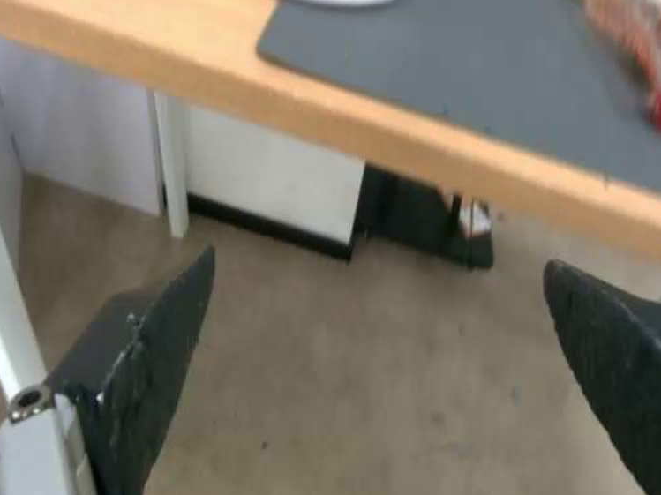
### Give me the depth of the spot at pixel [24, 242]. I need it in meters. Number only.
1.061

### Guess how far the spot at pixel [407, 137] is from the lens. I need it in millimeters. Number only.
251

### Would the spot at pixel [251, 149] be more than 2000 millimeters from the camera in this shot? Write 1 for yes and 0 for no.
0

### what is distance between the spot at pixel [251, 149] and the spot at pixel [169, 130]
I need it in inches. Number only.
7.5

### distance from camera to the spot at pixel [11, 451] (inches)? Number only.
2.6

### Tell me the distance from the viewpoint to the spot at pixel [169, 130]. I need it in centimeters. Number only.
101.5

